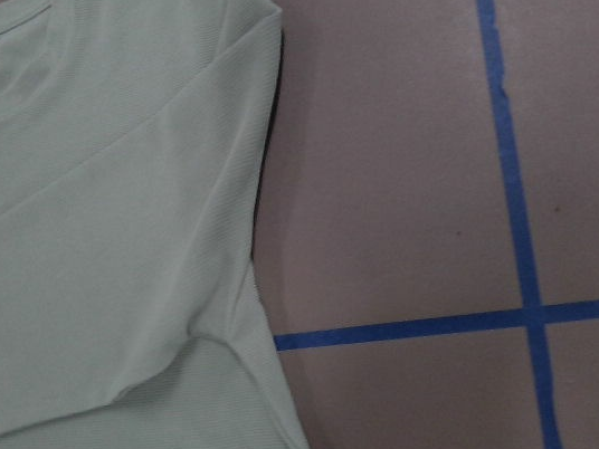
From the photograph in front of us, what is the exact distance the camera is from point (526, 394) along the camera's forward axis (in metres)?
0.28

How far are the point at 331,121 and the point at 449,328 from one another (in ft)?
0.48

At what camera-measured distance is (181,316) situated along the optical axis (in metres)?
0.33

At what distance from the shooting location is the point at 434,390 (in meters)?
0.29

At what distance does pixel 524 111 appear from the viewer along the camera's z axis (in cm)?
30.0

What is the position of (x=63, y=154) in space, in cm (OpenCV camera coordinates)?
(-17.4, -5.1, 38.6)

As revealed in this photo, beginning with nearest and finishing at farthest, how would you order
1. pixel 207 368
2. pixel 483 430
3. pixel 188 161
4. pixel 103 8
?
pixel 483 430
pixel 207 368
pixel 188 161
pixel 103 8

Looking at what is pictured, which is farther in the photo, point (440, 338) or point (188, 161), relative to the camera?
point (188, 161)

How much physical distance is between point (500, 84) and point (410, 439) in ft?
0.70

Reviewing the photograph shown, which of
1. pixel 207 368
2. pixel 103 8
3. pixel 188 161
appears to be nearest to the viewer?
pixel 207 368

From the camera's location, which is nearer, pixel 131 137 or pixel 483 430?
pixel 483 430

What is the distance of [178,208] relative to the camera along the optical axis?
35.1 centimetres

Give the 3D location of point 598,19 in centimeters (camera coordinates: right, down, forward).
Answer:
(17.1, -11.8, 29.5)

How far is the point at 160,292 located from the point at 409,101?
0.20m

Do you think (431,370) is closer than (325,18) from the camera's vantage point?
Yes

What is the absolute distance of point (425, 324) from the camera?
299mm

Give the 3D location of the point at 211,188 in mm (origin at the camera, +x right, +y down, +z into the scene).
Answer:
(-58, -24, 346)

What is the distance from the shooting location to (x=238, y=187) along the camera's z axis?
1.075 feet

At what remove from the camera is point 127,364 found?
336 mm

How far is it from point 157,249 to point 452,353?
201 millimetres

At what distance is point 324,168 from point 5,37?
28.9 centimetres

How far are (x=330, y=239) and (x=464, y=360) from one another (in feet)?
0.35

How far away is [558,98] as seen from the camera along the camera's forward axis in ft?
0.97
